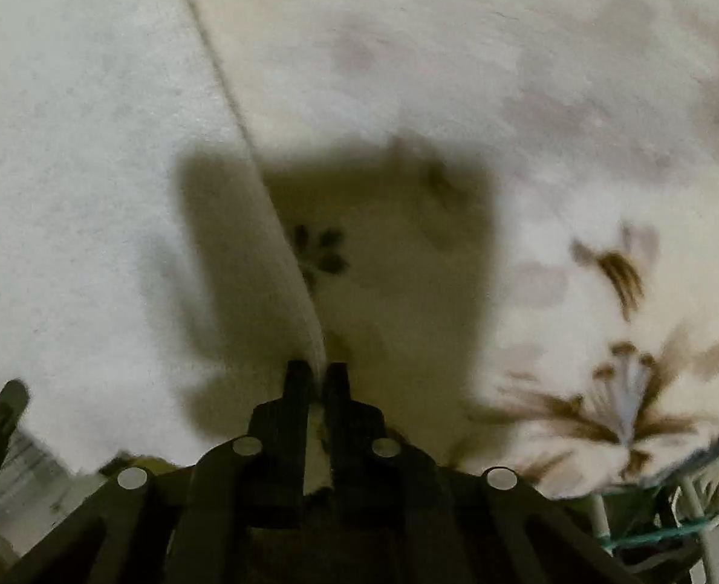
> Measure how far point column 131, row 249 and point column 233, row 488 are from each other. Measure in cm.
7.8
> Measure how far point column 193, row 184 and point column 429, row 578 are from each other. Measure in cm.
9.9
> Measure how far point column 340, row 470 and point column 4, row 279 are from each other. Measure in cm.
16.1
